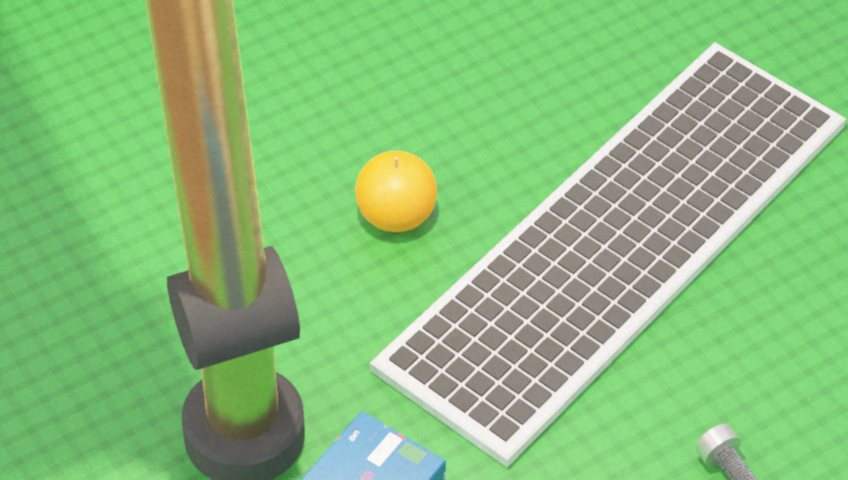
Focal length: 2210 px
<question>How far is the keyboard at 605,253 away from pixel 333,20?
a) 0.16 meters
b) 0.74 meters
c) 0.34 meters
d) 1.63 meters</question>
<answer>c</answer>
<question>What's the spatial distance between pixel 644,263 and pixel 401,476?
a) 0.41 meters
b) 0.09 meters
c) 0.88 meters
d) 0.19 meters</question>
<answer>a</answer>
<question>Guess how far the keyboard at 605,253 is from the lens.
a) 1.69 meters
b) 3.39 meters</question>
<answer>a</answer>
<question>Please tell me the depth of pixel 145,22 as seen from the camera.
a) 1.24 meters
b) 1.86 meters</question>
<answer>b</answer>
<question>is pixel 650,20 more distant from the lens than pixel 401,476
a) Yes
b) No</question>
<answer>a</answer>
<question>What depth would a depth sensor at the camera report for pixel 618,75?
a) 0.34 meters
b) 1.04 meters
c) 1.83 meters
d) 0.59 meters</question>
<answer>c</answer>
